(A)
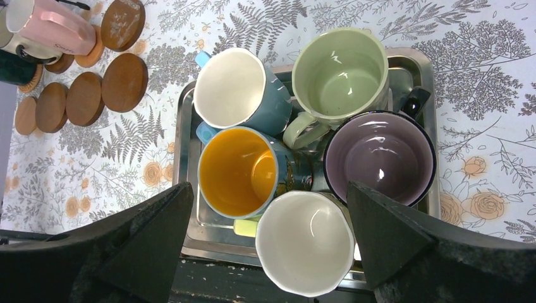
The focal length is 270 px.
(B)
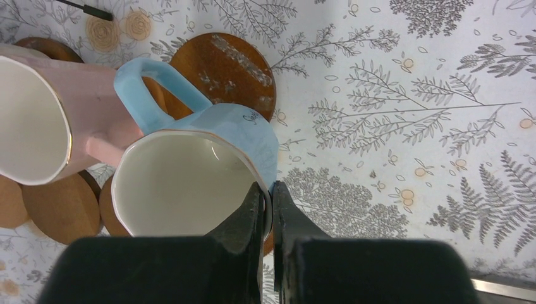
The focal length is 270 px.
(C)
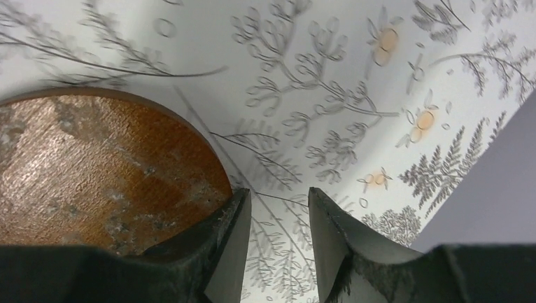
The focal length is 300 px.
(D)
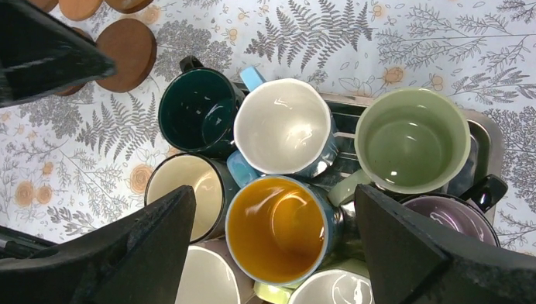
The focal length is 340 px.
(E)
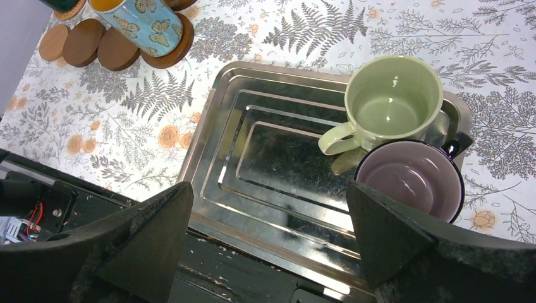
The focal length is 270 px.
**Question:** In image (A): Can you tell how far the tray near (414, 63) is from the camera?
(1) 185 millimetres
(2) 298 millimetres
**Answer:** (2)

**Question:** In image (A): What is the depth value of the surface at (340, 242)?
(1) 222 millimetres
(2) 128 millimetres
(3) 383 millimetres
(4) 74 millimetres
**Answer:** (1)

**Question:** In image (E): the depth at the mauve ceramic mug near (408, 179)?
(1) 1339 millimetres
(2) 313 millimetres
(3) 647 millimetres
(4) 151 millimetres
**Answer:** (2)

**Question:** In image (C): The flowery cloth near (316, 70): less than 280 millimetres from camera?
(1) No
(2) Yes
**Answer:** (2)

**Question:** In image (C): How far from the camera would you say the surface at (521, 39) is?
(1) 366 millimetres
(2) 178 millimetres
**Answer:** (2)

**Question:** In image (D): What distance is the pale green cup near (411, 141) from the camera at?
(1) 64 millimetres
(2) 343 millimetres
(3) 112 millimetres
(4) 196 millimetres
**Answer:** (2)

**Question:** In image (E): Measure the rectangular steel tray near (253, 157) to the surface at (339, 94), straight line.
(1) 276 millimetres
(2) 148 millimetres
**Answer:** (2)

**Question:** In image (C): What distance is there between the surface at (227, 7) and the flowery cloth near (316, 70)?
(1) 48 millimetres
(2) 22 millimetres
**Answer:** (1)

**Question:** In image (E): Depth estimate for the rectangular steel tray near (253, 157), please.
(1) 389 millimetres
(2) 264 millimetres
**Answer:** (1)

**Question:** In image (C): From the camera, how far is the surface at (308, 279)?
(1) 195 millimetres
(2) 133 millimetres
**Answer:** (1)

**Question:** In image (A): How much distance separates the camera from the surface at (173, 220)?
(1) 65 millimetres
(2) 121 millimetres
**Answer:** (2)

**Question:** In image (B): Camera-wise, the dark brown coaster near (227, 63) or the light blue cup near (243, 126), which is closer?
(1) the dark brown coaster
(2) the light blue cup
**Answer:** (2)

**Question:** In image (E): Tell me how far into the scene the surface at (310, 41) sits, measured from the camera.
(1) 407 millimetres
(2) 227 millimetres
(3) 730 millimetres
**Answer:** (1)

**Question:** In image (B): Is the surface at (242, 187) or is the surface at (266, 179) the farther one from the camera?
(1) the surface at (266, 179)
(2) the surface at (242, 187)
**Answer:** (2)

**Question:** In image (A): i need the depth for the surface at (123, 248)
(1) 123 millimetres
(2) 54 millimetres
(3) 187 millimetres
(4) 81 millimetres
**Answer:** (4)

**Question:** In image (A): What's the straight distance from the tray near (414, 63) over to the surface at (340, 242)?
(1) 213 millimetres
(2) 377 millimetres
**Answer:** (1)

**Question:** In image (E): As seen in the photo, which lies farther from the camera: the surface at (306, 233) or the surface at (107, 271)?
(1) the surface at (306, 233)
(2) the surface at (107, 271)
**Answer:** (1)

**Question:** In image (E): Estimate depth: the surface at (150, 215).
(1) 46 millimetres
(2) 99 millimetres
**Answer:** (2)

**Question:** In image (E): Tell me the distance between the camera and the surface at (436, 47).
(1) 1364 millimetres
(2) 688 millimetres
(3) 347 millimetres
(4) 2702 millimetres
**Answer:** (3)

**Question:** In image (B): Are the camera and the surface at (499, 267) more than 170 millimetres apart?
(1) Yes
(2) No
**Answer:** (1)

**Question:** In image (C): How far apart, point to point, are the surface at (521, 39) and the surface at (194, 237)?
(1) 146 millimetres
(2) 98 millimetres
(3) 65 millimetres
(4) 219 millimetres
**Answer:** (4)

